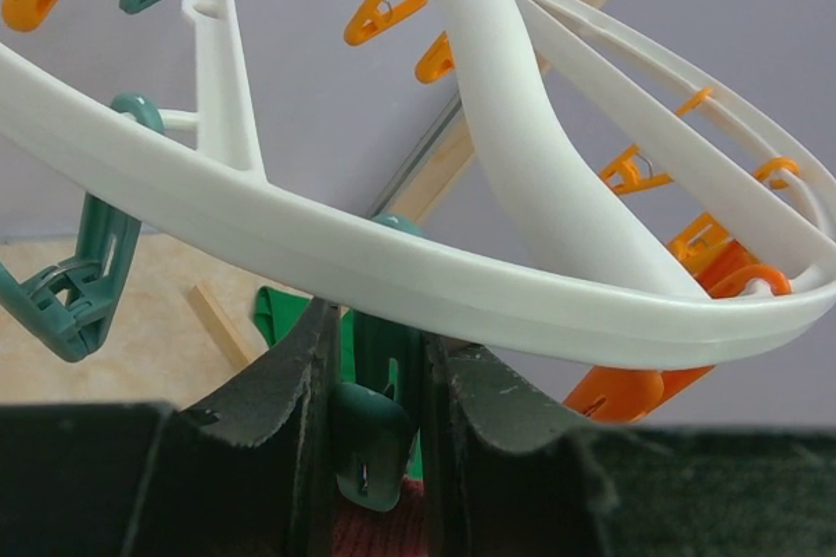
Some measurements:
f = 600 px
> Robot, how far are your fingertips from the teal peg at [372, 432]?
That's about 1.6 in.
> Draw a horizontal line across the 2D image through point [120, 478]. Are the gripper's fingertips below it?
No.
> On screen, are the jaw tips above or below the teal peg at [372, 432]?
The jaw tips appear above the teal peg at [372, 432] in the photo.
